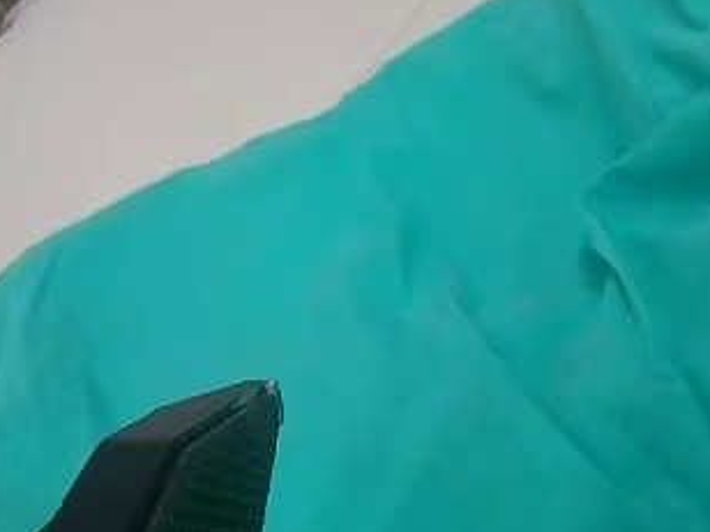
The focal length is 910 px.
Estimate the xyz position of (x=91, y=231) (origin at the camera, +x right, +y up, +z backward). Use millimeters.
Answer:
(-73, 9, -274)

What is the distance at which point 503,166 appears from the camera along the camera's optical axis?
23.8 cm

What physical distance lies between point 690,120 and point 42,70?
0.301 m

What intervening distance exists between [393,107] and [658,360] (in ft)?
0.395

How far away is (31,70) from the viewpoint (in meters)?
0.420

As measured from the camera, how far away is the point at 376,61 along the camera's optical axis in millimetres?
331

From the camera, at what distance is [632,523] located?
0.158 meters

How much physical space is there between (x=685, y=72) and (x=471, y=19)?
0.083 m

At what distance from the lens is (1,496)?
21.6 centimetres

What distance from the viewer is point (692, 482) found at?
157 millimetres

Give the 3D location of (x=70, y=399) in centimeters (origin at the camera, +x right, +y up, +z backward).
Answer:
(-6.8, -3.3, -23.3)

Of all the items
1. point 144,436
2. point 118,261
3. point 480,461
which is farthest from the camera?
point 118,261

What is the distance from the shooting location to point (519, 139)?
0.242m

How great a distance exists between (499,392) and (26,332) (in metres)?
0.131

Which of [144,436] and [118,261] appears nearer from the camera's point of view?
[144,436]

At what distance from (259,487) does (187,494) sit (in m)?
0.024

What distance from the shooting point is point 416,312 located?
0.693 ft

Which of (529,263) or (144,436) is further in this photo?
(529,263)

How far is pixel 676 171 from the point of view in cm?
20.4

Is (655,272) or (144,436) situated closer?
(144,436)

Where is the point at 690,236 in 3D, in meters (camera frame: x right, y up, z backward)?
(0.071, 0.006, -0.186)

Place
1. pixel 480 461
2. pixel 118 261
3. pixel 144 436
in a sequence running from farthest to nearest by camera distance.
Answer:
1. pixel 118 261
2. pixel 480 461
3. pixel 144 436
